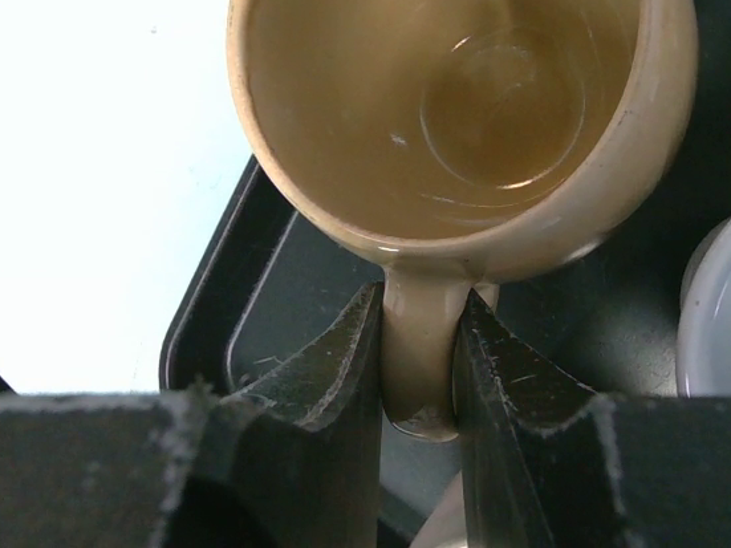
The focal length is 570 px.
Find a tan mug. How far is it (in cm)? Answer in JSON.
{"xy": [462, 51], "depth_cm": 15.4}
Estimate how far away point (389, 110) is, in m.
0.151
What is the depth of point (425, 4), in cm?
14.6
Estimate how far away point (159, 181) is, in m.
0.258
